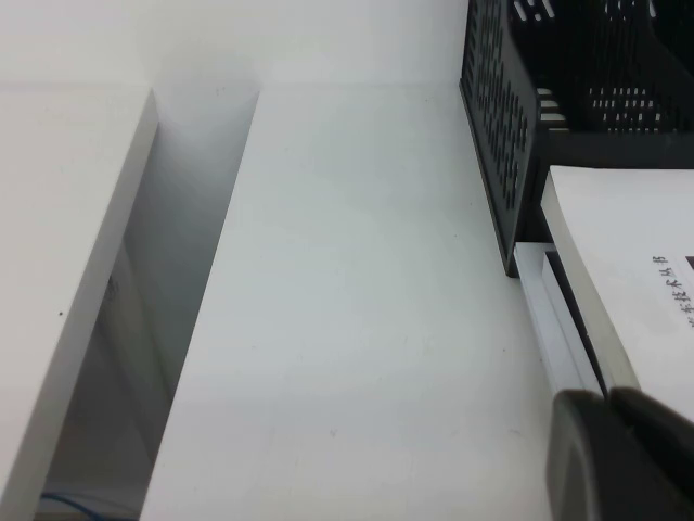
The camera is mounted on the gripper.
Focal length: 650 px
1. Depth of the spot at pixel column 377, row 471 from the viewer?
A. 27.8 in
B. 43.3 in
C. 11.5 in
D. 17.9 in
C
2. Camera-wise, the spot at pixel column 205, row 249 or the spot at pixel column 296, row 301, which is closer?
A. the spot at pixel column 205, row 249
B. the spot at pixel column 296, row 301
B
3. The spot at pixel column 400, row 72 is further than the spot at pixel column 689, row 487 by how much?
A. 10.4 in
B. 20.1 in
B
